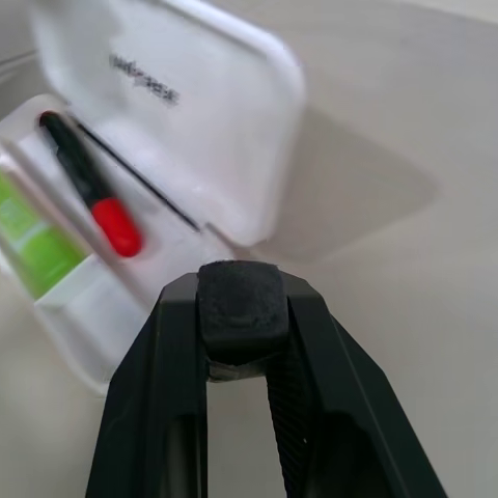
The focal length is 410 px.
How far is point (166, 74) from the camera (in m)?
0.173
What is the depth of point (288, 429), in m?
0.070
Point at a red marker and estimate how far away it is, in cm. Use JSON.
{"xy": [111, 217], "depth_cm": 20.0}
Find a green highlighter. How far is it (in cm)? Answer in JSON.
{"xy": [45, 254], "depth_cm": 19.7}
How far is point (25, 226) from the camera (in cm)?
20.8
